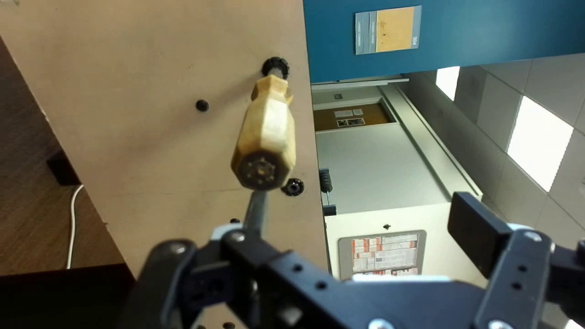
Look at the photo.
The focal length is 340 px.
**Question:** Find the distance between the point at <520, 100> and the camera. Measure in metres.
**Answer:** Roughly 2.692 m.

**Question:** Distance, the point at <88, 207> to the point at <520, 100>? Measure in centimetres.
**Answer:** Roughly 304.4 cm.

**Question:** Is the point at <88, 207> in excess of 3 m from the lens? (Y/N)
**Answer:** N.

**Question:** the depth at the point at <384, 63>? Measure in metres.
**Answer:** Roughly 2.006 m.

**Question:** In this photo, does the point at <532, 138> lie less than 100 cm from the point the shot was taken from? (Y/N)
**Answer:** N.

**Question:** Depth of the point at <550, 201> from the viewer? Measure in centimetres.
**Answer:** Roughly 246.4 cm.

